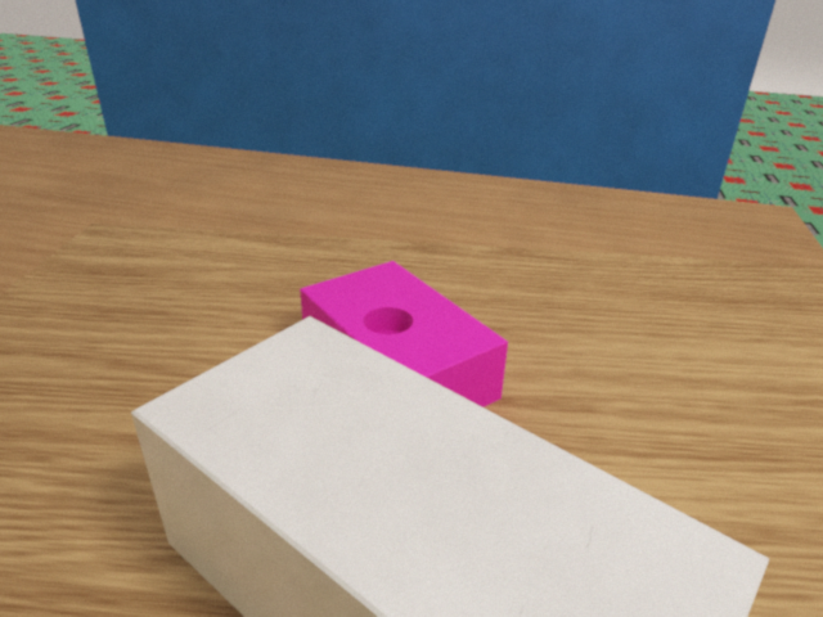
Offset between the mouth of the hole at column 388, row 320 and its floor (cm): 1.2
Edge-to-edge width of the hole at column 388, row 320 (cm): 2.1
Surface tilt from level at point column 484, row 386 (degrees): 90
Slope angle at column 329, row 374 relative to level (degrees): 0
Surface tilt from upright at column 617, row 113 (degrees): 0
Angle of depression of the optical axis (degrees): 32
